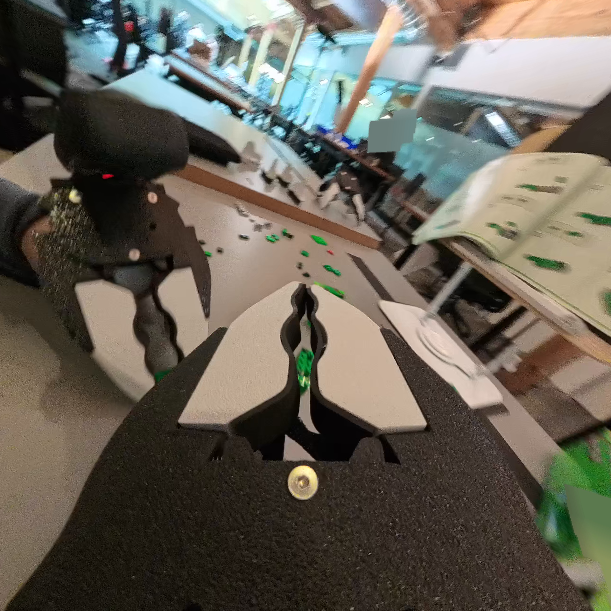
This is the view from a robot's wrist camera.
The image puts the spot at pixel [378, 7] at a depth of 4.07 metres.
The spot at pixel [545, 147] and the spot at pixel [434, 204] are 4.81 metres apart.
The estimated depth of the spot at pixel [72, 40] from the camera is 3.19 metres.
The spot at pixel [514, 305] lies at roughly 3.15 metres from the camera.
